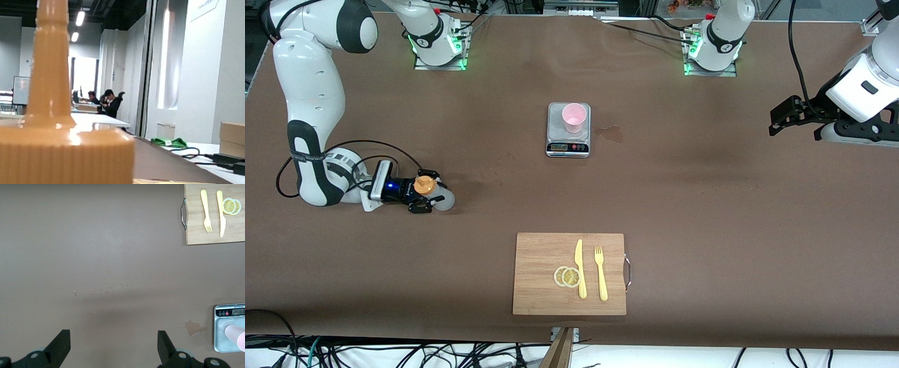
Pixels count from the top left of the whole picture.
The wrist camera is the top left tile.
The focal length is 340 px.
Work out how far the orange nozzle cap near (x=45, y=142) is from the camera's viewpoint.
85 millimetres
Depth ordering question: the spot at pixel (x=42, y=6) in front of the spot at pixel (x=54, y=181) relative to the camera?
no
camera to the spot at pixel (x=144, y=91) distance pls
1718 millimetres
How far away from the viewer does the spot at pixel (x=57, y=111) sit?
99 millimetres
